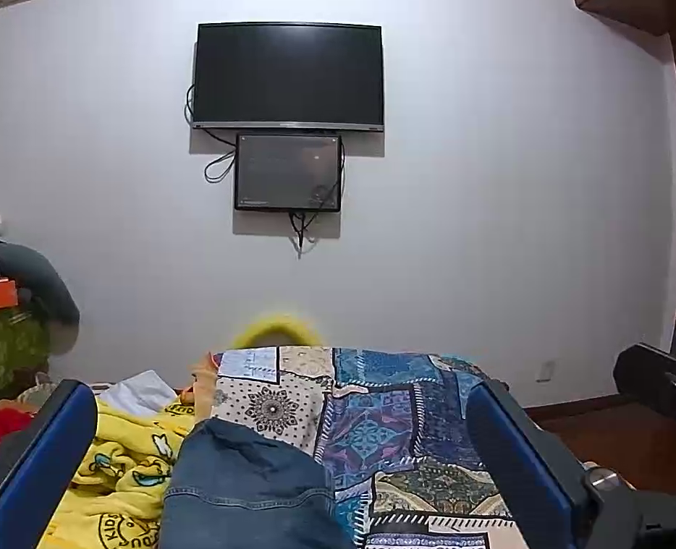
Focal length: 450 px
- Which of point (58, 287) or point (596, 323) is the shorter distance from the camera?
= point (58, 287)
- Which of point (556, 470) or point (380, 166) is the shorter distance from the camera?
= point (556, 470)
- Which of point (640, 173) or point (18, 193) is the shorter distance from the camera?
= point (18, 193)
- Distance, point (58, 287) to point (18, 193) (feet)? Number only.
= 1.6
